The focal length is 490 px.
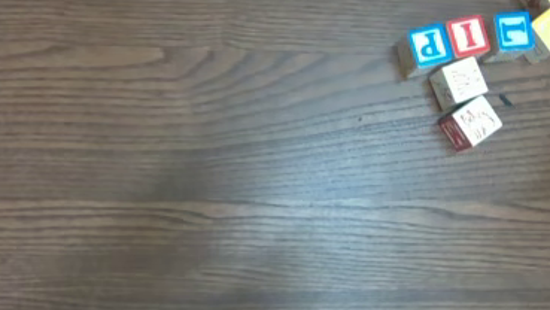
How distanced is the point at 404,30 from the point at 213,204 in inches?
8.45

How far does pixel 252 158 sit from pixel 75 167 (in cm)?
13.6

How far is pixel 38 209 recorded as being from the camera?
0.377 metres

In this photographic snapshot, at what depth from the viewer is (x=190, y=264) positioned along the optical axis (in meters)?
0.376

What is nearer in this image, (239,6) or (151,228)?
(151,228)

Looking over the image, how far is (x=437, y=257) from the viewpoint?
0.384 metres

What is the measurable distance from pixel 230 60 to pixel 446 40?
0.562ft

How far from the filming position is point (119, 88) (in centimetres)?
39.2

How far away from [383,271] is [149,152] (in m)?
0.208

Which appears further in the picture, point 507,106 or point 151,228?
point 507,106

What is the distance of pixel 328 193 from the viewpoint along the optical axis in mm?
388

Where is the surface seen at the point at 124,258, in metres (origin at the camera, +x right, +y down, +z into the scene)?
(-0.115, 0.080, 0.374)

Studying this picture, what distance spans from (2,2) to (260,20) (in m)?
0.201

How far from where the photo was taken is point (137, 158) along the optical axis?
0.385m

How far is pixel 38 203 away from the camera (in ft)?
1.237

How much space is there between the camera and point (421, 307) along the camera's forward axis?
37.8 centimetres

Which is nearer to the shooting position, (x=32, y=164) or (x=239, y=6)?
(x=32, y=164)

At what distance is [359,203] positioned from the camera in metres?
0.387

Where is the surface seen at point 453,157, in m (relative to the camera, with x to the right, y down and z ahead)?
(0.149, 0.002, 0.396)

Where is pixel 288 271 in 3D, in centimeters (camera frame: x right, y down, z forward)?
(1.1, 9.3, 37.8)

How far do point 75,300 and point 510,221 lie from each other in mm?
353
